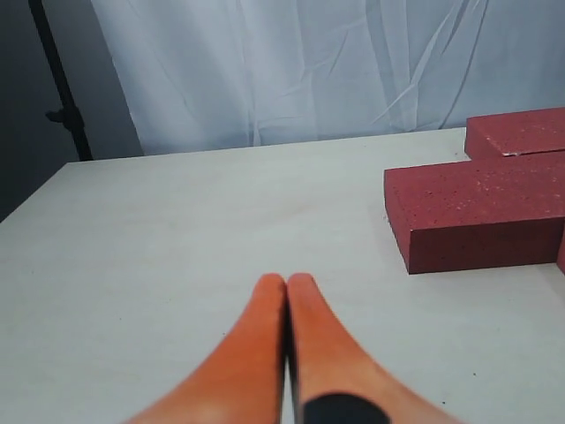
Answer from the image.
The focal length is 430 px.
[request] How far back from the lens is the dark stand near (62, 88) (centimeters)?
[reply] Around 69.2 centimeters
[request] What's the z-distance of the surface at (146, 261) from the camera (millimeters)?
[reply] Around 471 millimeters
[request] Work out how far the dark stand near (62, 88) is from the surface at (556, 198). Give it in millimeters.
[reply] Around 684 millimeters
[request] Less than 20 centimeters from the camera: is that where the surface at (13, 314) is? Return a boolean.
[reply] False
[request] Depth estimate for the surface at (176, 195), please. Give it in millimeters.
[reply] Around 594 millimeters
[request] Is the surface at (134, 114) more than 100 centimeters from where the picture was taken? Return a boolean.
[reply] False
